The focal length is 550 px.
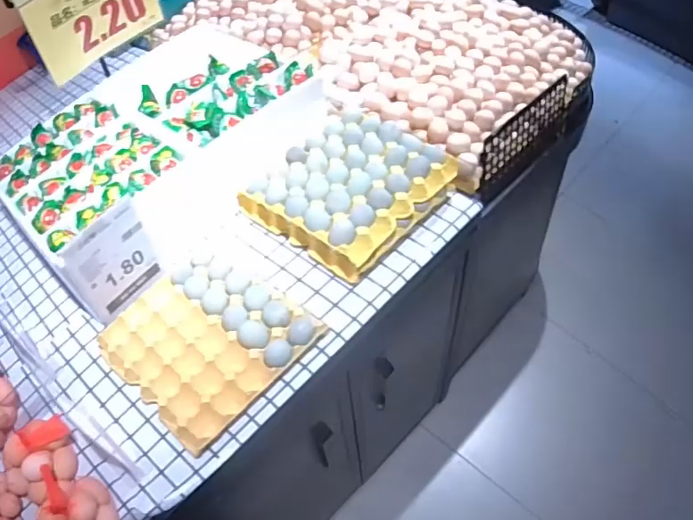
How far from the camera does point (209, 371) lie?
31.53 inches

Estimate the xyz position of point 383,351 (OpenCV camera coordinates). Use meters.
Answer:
(0.072, 0.175, 1.042)

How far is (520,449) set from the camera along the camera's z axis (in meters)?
1.65

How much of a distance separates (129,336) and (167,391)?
135mm

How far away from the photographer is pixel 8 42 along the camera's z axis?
5.337 feet

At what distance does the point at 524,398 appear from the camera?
174.7 centimetres

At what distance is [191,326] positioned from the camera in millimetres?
853

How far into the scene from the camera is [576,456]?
163.6 cm

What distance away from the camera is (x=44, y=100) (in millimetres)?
1548

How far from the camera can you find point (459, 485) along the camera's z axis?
1.56 m

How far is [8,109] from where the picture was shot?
5.068 ft

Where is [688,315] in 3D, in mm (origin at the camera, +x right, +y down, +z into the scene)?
(1366, 166, 1889)

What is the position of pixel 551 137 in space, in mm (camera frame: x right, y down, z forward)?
(493, -313, 1254)
